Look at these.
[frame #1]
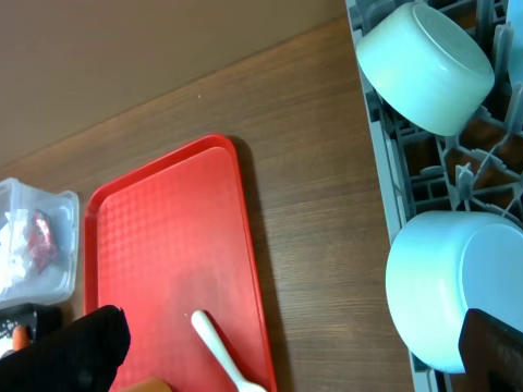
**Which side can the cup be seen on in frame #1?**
Right

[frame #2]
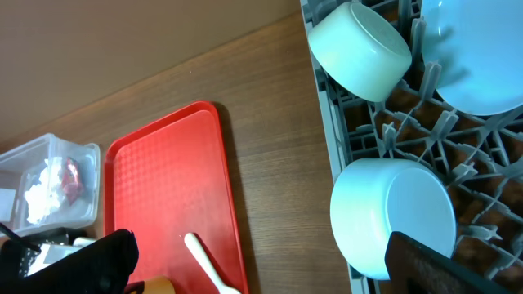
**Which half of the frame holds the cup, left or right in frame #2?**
Right

